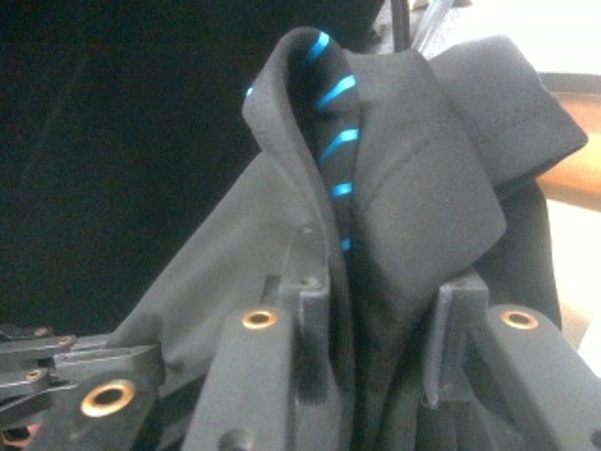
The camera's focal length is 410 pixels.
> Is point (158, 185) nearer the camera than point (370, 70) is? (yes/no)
No
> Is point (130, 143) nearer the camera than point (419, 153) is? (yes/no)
No
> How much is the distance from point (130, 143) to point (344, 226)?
85.8 centimetres
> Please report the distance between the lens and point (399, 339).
8.5 centimetres
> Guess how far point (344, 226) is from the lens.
9.4 centimetres
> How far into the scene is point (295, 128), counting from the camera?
9.4 centimetres
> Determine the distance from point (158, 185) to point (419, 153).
90.1 centimetres
